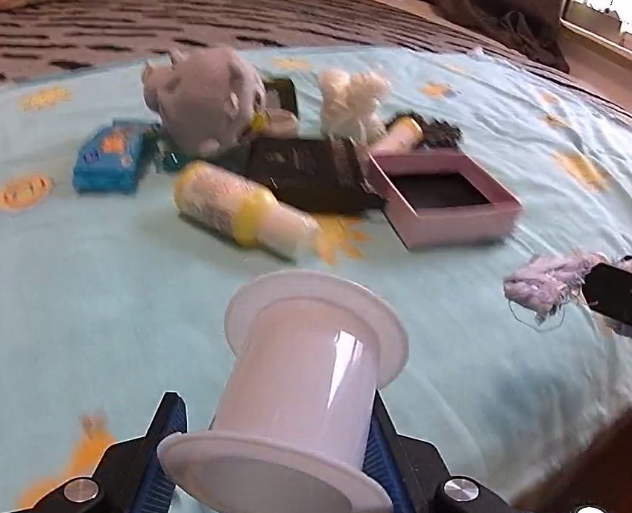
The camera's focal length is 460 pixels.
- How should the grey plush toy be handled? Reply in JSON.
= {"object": "grey plush toy", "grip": "gentle", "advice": "Grasp it around the body and squeeze lightly, as it is soft."}
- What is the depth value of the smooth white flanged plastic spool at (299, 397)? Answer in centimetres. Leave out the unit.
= 8.7
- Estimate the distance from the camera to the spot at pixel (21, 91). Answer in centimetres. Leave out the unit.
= 42.4
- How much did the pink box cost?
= The photo can't show what the pink box cost.
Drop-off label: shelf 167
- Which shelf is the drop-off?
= Shelf 167
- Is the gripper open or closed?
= The gripper is partly open, with its jaws on either side of a white spool.
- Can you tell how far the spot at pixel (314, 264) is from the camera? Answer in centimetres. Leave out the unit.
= 23.4
